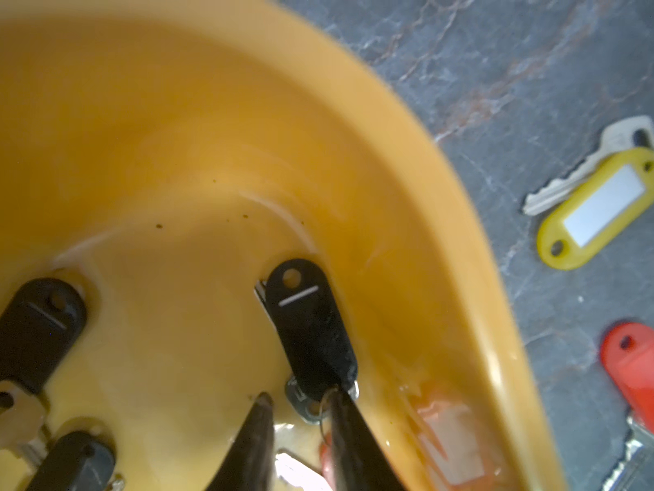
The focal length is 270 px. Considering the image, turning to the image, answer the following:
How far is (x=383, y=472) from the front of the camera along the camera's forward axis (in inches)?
2.44

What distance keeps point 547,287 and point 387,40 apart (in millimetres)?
104

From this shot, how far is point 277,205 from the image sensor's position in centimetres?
9.1

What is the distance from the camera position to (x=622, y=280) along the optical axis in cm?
11.7

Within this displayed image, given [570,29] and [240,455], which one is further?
[570,29]

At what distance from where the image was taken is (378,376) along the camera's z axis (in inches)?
3.75

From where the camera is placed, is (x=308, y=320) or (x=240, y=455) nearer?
(x=240, y=455)

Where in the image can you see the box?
(379, 170)

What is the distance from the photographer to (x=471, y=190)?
10.4 cm

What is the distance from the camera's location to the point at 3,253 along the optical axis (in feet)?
0.256

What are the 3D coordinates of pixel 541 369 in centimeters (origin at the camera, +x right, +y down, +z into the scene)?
(8.4, 4.6, 11.6)

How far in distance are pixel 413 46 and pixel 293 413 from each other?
0.128 metres

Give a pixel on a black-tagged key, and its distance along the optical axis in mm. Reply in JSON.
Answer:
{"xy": [312, 327], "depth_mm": 94}

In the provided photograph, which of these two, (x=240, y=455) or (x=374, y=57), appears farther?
(x=374, y=57)

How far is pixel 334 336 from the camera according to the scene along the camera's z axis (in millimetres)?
95

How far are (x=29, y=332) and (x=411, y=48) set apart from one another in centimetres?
15.5

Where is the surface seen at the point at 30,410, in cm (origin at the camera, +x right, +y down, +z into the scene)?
(-10.2, 5.3, 8.4)

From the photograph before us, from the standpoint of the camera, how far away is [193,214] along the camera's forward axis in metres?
0.088

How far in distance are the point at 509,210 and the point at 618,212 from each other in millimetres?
38
